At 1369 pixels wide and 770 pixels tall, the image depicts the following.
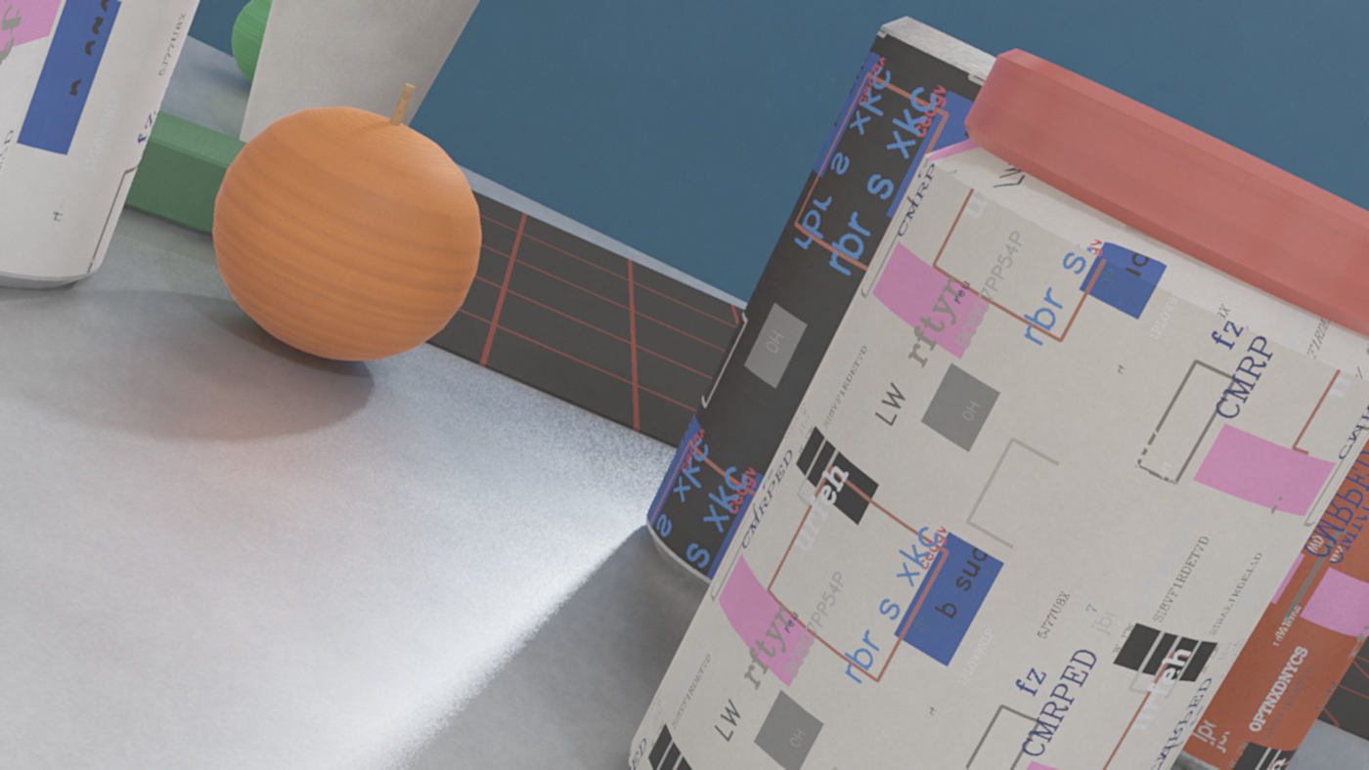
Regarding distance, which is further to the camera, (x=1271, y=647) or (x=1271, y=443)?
(x=1271, y=647)

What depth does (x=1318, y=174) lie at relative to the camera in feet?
3.334

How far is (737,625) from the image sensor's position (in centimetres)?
25.0

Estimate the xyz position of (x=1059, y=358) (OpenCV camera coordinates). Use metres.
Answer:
(0.050, -0.004, 0.218)

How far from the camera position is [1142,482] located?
21.9cm

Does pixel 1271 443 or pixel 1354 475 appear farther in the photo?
pixel 1354 475

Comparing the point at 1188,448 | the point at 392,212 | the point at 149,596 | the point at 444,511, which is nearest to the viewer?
the point at 1188,448

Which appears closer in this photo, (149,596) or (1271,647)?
(149,596)

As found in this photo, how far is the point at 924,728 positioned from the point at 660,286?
17.12 inches

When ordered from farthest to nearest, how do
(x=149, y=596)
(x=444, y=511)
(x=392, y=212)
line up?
1. (x=392, y=212)
2. (x=444, y=511)
3. (x=149, y=596)

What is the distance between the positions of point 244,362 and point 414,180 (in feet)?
0.189

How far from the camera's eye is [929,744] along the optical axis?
230 mm

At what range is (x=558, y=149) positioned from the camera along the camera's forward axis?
1.066 m

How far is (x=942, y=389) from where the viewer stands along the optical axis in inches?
8.95

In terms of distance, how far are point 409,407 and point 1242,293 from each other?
0.233m

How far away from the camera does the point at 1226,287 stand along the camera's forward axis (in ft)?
0.705

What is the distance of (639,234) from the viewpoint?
1.072m

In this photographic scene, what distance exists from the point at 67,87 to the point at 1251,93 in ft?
2.726

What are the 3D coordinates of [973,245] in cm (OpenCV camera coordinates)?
(4.0, -1.9, 22.7)

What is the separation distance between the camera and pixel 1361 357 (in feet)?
0.734

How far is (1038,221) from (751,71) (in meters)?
0.839

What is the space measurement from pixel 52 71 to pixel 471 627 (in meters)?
0.146

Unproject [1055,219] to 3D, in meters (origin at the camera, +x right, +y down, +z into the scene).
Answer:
(0.050, -0.022, 0.220)
